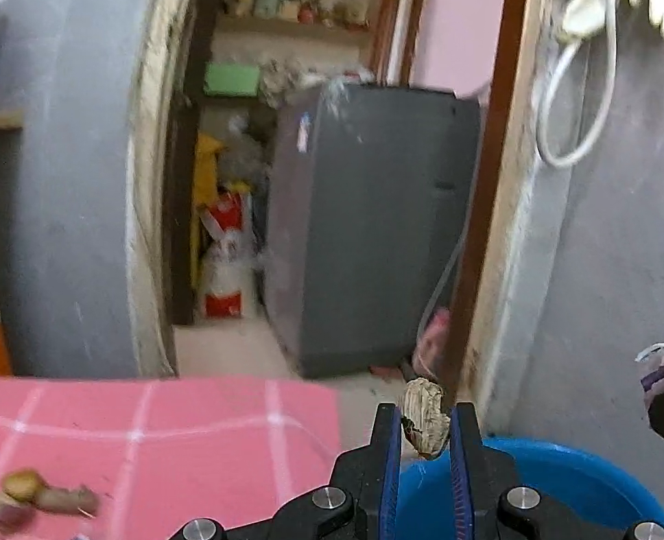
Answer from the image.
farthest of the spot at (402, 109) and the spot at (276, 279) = The spot at (276, 279)
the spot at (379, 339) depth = 49.7 inches
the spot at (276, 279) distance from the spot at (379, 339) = 16.0 inches
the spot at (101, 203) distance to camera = 23.9 inches
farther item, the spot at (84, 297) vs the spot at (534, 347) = The spot at (534, 347)
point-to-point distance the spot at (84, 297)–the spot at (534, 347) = 37.6 inches
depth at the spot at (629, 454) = 23.5 inches
